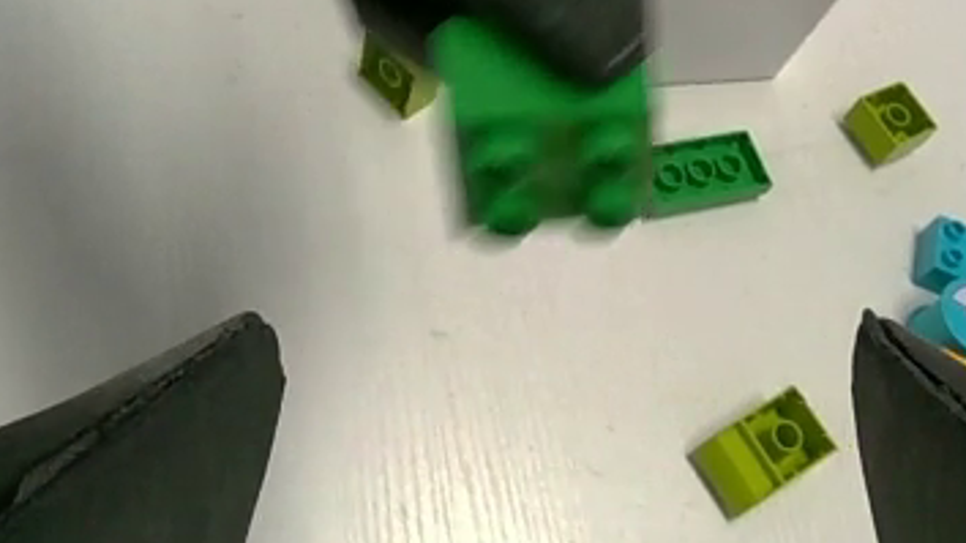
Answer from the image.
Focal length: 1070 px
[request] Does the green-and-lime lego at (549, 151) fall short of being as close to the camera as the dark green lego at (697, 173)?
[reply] no
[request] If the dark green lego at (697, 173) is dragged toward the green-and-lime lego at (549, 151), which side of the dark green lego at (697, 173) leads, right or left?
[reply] left
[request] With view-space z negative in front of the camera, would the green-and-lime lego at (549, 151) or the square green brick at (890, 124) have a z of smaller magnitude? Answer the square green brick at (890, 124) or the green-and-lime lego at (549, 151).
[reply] the green-and-lime lego
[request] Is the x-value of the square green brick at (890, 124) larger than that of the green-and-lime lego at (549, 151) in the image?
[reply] yes
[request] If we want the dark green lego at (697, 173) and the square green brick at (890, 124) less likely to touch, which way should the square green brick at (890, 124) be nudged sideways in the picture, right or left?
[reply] right
